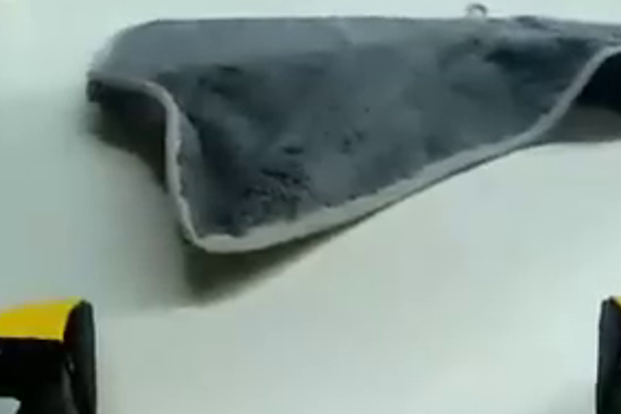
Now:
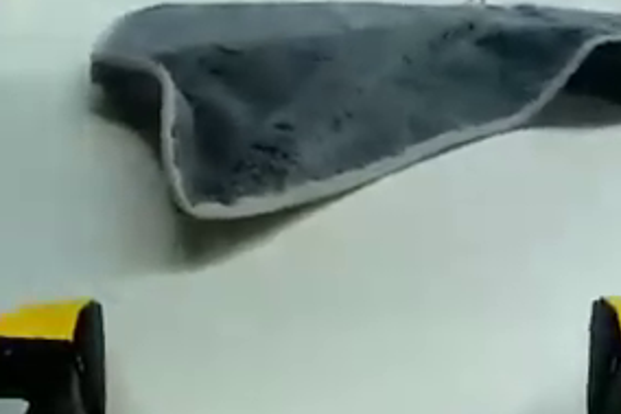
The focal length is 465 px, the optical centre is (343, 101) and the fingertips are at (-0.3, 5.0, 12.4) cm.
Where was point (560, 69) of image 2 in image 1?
[571, 81]
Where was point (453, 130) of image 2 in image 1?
[467, 149]
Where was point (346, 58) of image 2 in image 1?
[353, 74]
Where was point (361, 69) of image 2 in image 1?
[370, 86]
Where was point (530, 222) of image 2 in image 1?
[547, 243]
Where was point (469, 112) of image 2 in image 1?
[482, 130]
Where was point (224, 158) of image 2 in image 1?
[232, 185]
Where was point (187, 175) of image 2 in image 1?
[194, 204]
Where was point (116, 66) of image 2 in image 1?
[115, 86]
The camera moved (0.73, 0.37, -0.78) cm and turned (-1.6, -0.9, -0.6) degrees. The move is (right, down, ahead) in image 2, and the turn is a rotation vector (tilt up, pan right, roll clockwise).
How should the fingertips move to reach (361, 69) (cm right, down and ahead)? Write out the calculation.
In image 1: (370, 86)
Lens distortion: too large to triangulate
Depth by eye ≈ 29.1 cm
Right of the camera = (x - centre x) · depth / focal length = (361 - 343) · 29.1 / 465 = 1.1 cm
Down from the camera = (y - centre y) · depth / focal length = (69 - 101) · 29.1 / 465 = -2.0 cm
Offset = (right, down, depth) - fingertips = (1.1, -2.0, 29.1) - (-0.3, 5.0, 12.4) = (1.4, -7.0, 16.7) cm
Would the fingertips close on that exact spot? no
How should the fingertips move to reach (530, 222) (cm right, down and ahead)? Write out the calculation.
In image 1: (547, 243)
Lens distortion: too large to triangulate
Depth by eye ≈ 19.3 cm
Right of the camera ≈ 8.4 cm
Down from the camera ≈ 5.4 cm
Offset = (right, down, depth) - fingertips = (8.4, 5.4, 19.3) - (-0.3, 5.0, 12.4) = (8.7, 0.4, 6.9) cm
Would the fingertips close on that exact spot? no
